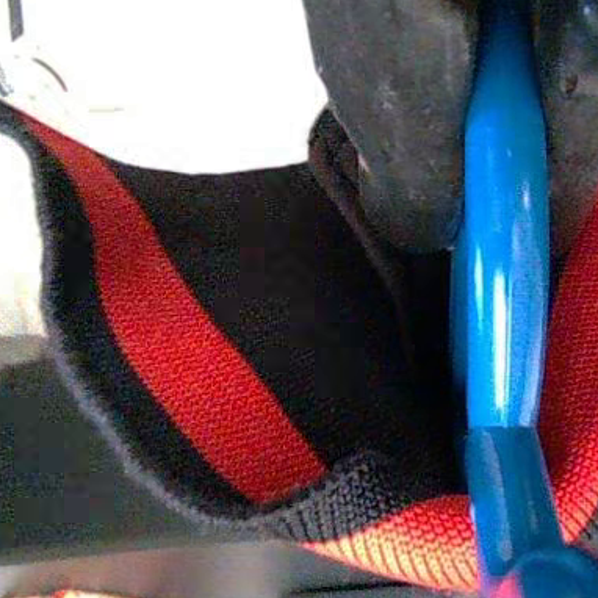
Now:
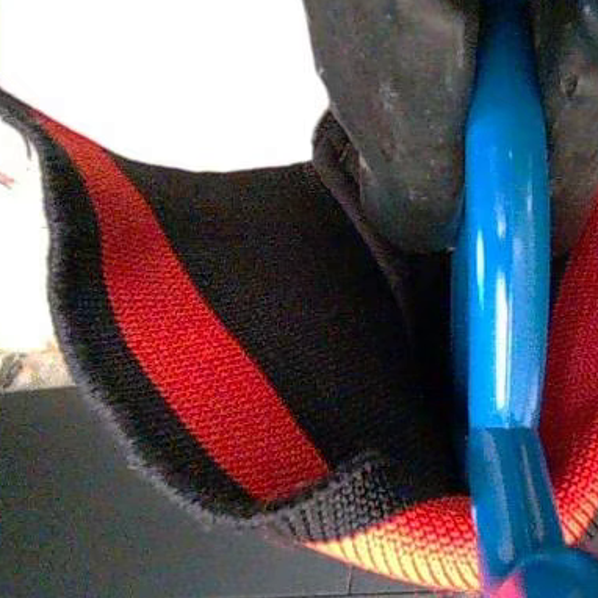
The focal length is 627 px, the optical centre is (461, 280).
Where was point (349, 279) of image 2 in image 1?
on the gripper
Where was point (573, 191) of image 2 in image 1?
on the gripper
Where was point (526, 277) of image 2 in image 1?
moved
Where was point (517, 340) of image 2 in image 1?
moved
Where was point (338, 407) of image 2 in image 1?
on the gripper
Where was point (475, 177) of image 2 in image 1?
moved
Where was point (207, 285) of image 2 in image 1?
on the gripper
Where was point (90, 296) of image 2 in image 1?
on the gripper
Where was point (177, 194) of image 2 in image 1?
on the gripper
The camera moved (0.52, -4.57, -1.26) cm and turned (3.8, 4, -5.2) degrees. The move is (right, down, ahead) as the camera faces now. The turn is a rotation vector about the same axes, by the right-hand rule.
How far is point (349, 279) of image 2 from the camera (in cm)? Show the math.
Same point in image 1: it moves with the camera, so can't triangulate
Depth ≈ 9.4 cm
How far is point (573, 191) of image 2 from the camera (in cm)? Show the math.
Same point in image 1: it moves with the camera, so can't triangulate
Depth ≈ 7.6 cm
